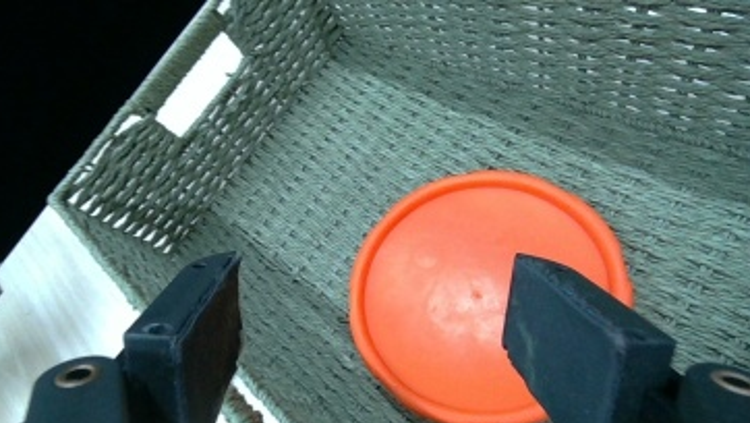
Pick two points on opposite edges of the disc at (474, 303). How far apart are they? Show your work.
Real size ≈ 14.5 cm
Endpoints: (400, 399), (562, 191)
Apparent size = √((562 - 400)² + (399 - 191)²) = 264 px
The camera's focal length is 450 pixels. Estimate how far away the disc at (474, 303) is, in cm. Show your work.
Distance from the camera = focal length · real size / apparent size = 450 · 14.5 / 264 = 24.7 cm
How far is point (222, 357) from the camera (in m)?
0.09
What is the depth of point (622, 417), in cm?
6.9
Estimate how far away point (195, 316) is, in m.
0.07
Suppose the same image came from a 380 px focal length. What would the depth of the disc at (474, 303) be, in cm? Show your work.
Distance from the camera = focal length · real size / apparent size = 380 · 14.5 / 264 = 20.9 cm
